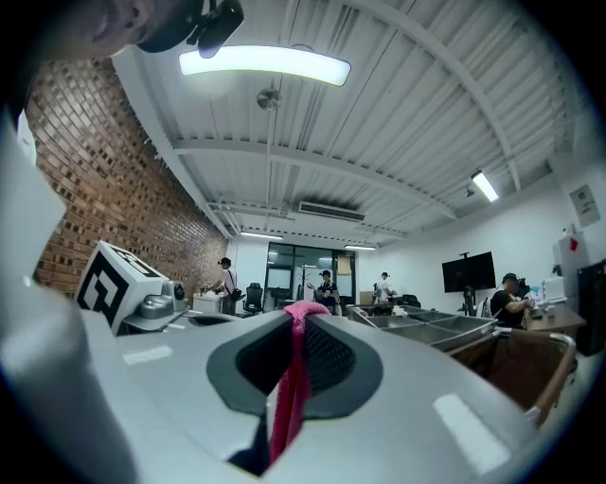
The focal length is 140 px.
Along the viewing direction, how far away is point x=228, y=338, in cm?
Approximately 5.9 centimeters.
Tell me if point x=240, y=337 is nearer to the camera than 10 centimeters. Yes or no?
yes
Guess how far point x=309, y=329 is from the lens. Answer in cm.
Estimated at 9.2 centimeters.
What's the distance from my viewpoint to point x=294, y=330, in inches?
Point x=294, y=330 sits about 3.6 inches away.
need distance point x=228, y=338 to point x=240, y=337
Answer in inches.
They're about 0.2 inches apart.
